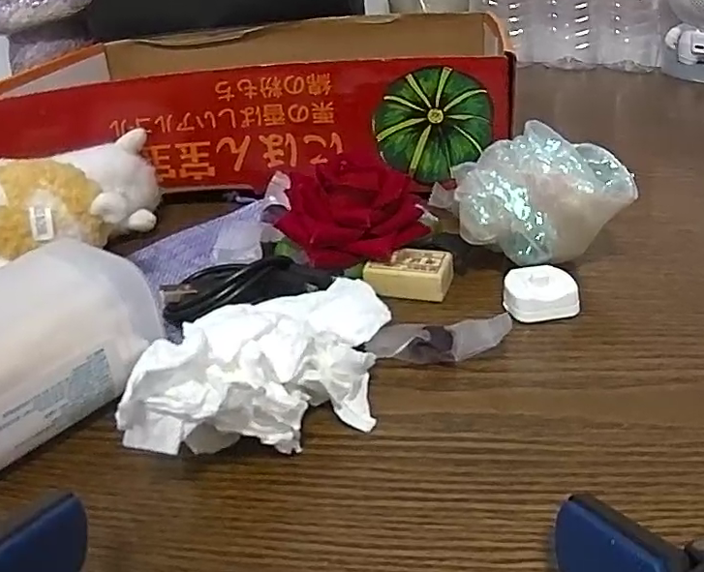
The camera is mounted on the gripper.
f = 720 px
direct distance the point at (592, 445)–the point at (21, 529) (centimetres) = 15.3
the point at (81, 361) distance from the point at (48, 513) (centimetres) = 10.3
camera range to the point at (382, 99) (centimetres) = 34.6
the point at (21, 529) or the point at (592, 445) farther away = point at (592, 445)
